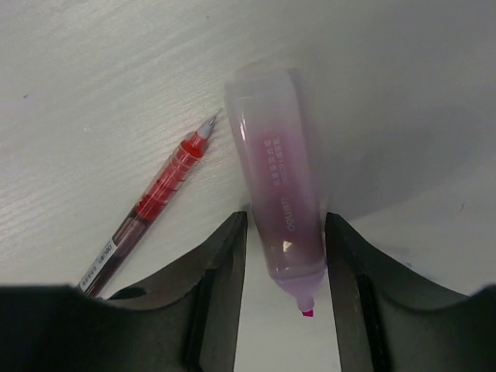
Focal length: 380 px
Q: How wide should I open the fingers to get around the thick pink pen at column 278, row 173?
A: About 0.9 inches.
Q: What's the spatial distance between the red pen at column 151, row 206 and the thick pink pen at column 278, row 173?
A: About 2.0 inches.
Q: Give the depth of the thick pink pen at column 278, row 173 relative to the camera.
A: About 5.2 inches.
